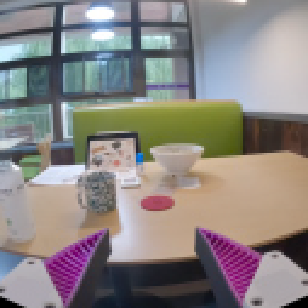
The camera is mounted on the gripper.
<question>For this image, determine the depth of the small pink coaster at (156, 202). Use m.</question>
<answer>0.564 m</answer>
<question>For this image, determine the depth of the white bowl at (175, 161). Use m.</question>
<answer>0.724 m</answer>
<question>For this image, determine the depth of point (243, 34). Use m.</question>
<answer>1.799 m</answer>
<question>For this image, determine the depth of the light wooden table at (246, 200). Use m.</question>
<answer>0.538 m</answer>
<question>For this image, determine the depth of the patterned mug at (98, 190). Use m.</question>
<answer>0.496 m</answer>
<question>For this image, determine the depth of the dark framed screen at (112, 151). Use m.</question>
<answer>0.962 m</answer>
